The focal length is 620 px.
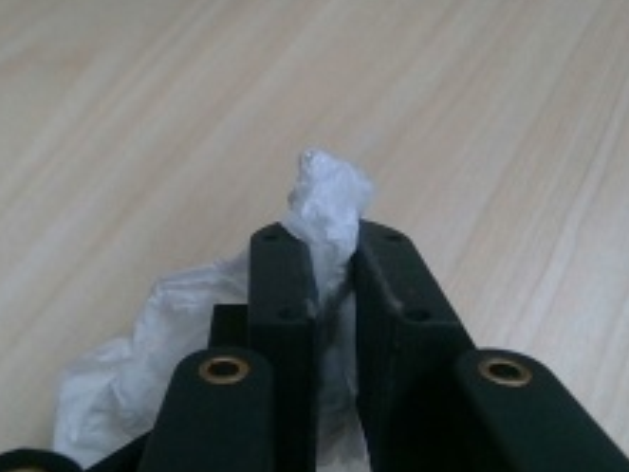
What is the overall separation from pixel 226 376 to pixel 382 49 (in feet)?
0.535

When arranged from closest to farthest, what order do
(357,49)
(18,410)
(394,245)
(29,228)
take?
(394,245), (18,410), (29,228), (357,49)

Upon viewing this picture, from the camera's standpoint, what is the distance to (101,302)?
15.9cm

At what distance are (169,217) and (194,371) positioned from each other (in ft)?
0.350

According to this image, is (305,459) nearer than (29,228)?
Yes

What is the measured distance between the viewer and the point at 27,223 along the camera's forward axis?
0.547 feet

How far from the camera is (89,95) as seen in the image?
0.621 ft

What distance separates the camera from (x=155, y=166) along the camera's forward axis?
7.09 inches

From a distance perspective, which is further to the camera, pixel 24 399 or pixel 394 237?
pixel 24 399

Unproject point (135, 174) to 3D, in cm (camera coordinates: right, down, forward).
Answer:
(-5.3, -1.8, 17.8)

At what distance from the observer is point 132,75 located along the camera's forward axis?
195 mm

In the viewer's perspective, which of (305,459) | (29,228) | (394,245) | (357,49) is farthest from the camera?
(357,49)

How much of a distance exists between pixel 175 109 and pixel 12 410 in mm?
98

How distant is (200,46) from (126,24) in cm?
2.7

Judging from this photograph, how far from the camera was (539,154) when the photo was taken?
19.8 centimetres

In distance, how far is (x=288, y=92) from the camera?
0.199 metres

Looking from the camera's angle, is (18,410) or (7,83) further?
(7,83)

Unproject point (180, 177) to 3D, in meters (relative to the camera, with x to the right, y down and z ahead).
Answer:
(-0.040, -0.017, 0.179)

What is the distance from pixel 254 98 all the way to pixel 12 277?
0.090 m

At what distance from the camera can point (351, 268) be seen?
0.110m

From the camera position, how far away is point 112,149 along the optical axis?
0.181 meters

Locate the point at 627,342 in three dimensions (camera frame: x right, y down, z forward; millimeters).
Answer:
(83, 29, 171)
